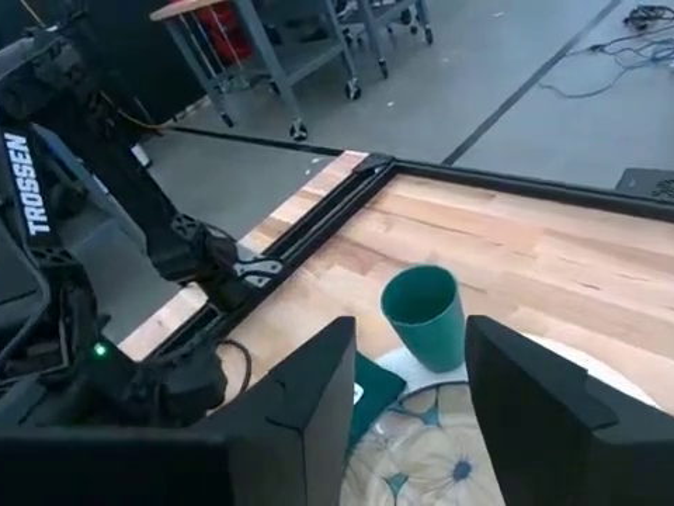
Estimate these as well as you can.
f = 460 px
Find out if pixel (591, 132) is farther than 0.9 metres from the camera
yes

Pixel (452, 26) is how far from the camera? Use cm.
373.8 centimetres

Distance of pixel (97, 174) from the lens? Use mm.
524 millimetres

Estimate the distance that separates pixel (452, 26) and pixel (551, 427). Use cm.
425.3 centimetres

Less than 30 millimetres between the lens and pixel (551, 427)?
no

